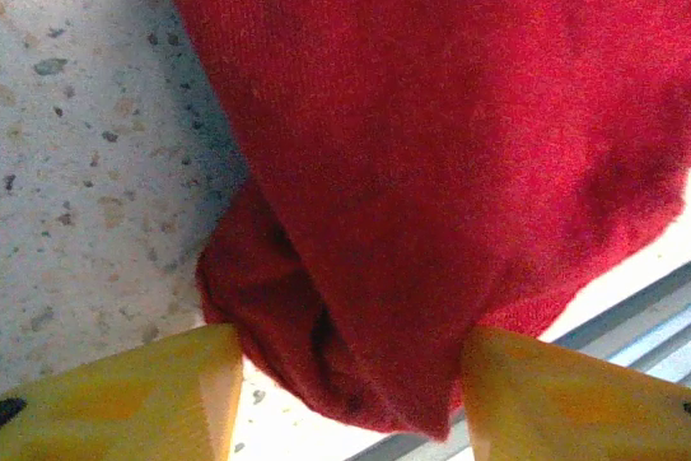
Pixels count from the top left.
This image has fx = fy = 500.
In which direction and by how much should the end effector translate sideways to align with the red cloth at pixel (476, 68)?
right by 2.2 centimetres
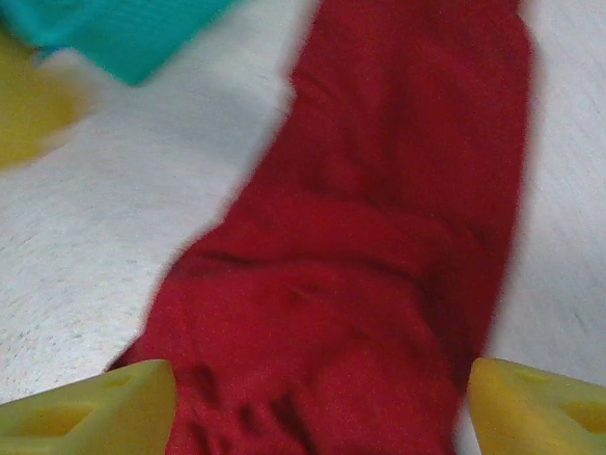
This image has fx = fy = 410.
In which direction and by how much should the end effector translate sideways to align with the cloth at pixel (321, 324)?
right by 0.2 centimetres
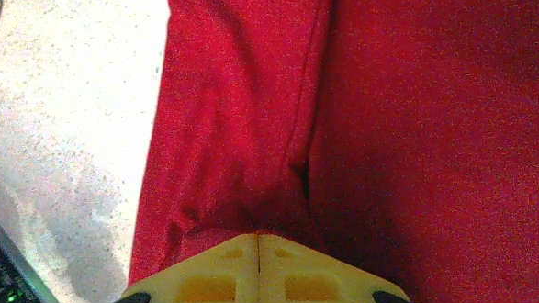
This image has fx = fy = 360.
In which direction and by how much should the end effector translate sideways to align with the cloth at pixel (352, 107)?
right by 4.4 centimetres
